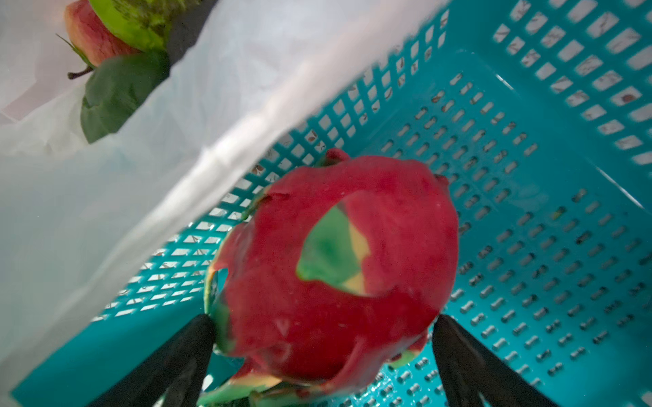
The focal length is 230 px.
How far is the spot at x=542, y=267 beyond the spot at x=492, y=367 as seen from the camera (mm)? Answer: 76 millimetres
distance camera the green fruit at x=116, y=31
I need it in mm. Answer: 153 millimetres
What's the z-distance of the spot at x=509, y=211 from the camera (mm)? Answer: 144 millimetres
Is the spot at x=125, y=364 in front of the spot at x=302, y=300, as seen from the camera? Answer: no
is the camera less than 300 millimetres away from the spot at x=460, y=93 Answer: yes
The spot at x=435, y=119 — depth (mm)? Answer: 157 millimetres
